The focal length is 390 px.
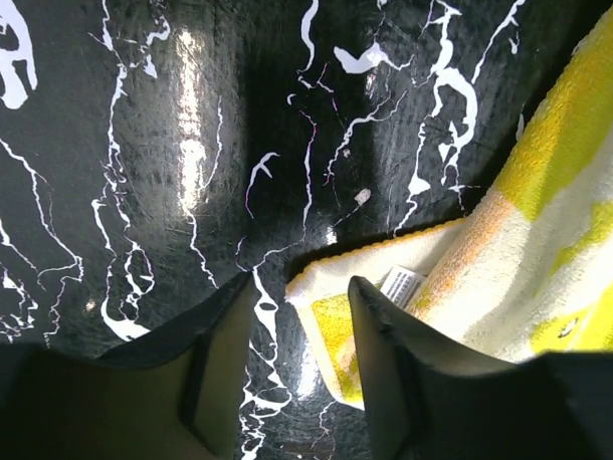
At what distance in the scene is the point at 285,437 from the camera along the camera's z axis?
22.5 cm

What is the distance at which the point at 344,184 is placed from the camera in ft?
0.478

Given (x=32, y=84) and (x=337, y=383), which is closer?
(x=32, y=84)

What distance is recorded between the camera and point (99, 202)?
5.78 inches

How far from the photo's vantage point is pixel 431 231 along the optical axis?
0.505 feet

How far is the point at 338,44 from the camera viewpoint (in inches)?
4.81

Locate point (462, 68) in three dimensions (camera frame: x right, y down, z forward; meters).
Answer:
(0.051, -0.052, 0.126)

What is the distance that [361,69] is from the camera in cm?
12.6

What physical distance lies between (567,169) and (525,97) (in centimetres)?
2.9

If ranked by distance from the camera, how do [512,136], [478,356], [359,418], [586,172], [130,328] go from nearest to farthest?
[478,356] < [586,172] < [512,136] < [130,328] < [359,418]

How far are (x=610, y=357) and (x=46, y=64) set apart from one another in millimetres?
154

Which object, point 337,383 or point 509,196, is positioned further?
point 337,383

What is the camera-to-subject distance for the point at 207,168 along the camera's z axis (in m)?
0.141

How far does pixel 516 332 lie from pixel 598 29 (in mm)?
99

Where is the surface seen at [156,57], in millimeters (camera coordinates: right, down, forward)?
(-47, -54, 122)

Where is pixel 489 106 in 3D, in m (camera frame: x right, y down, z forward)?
(0.062, -0.042, 0.133)

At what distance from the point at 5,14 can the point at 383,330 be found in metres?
0.140

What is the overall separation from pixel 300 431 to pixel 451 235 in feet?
0.478

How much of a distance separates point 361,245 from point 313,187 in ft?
0.107

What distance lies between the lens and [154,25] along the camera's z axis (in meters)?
0.118

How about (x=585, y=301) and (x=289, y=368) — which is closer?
(x=585, y=301)

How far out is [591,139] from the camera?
0.115 m

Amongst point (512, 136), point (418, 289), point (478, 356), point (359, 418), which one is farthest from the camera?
point (359, 418)
